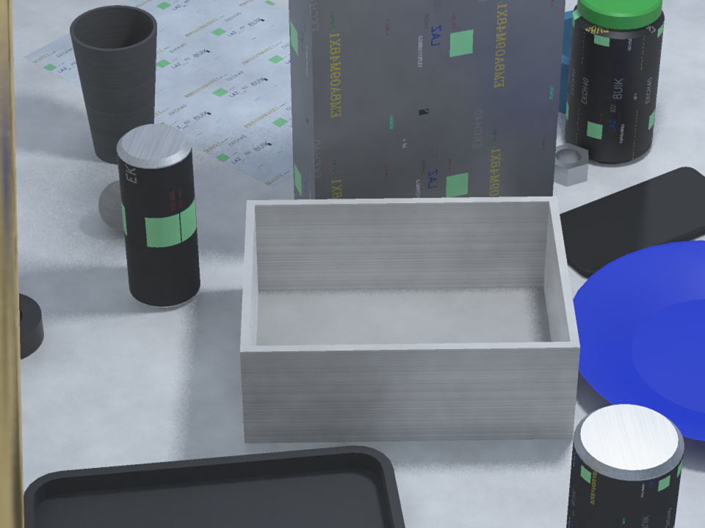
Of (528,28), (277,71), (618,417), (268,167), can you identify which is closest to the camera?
(618,417)

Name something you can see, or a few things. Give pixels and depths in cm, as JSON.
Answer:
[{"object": "can", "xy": [159, 215], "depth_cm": 148.2}, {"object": "cup", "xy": [115, 72], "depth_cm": 162.2}]

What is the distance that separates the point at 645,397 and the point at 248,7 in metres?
0.618

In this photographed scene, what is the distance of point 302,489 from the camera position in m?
1.383

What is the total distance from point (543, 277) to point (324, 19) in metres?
0.260

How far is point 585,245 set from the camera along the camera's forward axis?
1.584m

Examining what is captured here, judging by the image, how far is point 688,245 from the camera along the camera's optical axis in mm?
1562

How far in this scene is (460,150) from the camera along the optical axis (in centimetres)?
155.9

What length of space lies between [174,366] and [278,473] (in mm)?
139

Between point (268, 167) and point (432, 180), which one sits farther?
point (268, 167)

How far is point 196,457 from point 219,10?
587 millimetres

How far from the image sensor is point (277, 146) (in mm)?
1705

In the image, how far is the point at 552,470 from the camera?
140.0cm

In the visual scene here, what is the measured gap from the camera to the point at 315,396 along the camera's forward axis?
139.8 centimetres

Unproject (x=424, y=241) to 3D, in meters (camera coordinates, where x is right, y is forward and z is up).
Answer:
(0.053, 1.525, 0.016)

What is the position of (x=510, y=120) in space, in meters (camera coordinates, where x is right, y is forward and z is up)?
(0.118, 1.557, 0.107)

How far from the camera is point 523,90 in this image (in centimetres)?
154.4

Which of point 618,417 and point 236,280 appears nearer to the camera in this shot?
point 618,417
